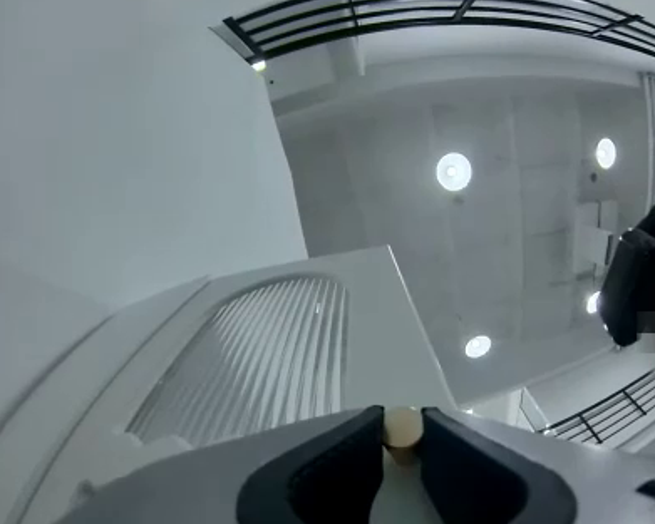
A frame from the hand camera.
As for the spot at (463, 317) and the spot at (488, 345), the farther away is the spot at (463, 317).
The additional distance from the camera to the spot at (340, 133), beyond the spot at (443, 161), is 0.8 m.
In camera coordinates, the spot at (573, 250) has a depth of 3.6 m.
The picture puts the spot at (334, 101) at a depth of 2.9 m.
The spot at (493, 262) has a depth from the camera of 4.1 m.
